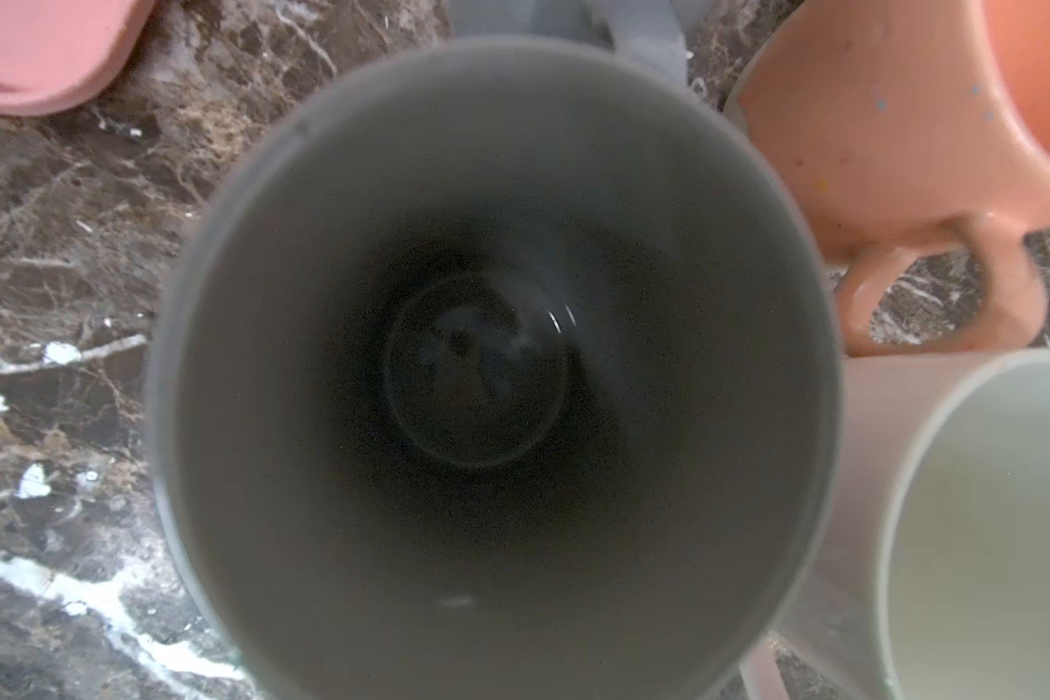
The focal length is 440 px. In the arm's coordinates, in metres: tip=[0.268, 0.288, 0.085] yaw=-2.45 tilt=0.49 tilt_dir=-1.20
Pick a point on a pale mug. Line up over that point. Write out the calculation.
Pale mug: pixel (999, 560)
Where the gripper would land: (476, 526)
Offset right in the image ≈ 0.129 m
Offset up in the image ≈ 0.007 m, ignoring height (the point only appears below the landing spot because of the viewpoint)
Image right, in the arm's axes = (cos(yaw), sin(yaw)) = (cos(-2.45), sin(-2.45)) = (-0.770, -0.638)
Image up, in the arm's axes = (-sin(yaw), cos(yaw)) = (0.638, -0.770)
Move = offset right * image right + offset up * image up = 0.129 * (-0.770, -0.638) + 0.007 * (0.638, -0.770) = (-0.095, -0.088) m
Target = tip + move = (0.268, 0.288) + (-0.095, -0.088) = (0.173, 0.200) m
Distance to move = sqrt((-0.095)^2 + (-0.088)^2) = 0.129 m
Already lined up (within 0.02 m)? 0.129 >= 0.02, so no
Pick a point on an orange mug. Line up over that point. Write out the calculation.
Orange mug: pixel (891, 127)
Where the gripper would land: (476, 526)
Offset right in the image ≈ 0.095 m
Offset up in the image ≈ 0.108 m
Image right, in the arm's axes = (cos(yaw), sin(yaw)) = (cos(-2.45), sin(-2.45)) = (-0.770, -0.638)
Image up, in the arm's axes = (-sin(yaw), cos(yaw)) = (0.638, -0.770)
Move = offset right * image right + offset up * image up = 0.095 * (-0.770, -0.638) + 0.108 * (0.638, -0.770) = (-0.004, -0.144) m
Target = tip + move = (0.268, 0.288) + (-0.004, -0.144) = (0.264, 0.144) m
Distance to move = sqrt((-0.004)^2 + (-0.144)^2) = 0.144 m
Already lined up (within 0.02 m)? 0.144 >= 0.02, so no
